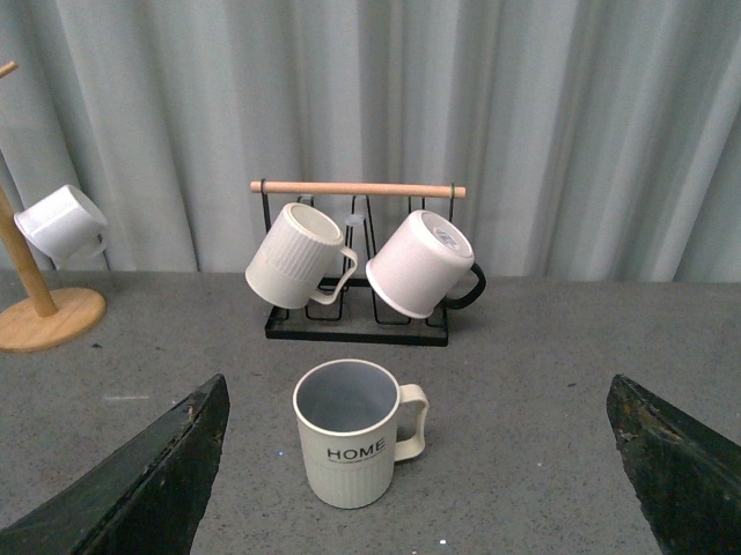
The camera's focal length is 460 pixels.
(1) How far in front of the end effector tip, along its axis, is the black handle?
1: 240 mm
2: 600 mm
3: 379 mm
4: 152 mm
Solution: 3
(2) What is the current distance between the fingertips and the ribbed white mug?
1: 108 mm
2: 210 mm
3: 56 mm
4: 406 mm
Solution: 4
(3) Horizontal alignment with the black handle requires moving which way, left or right?
1: right
2: left
Solution: 1
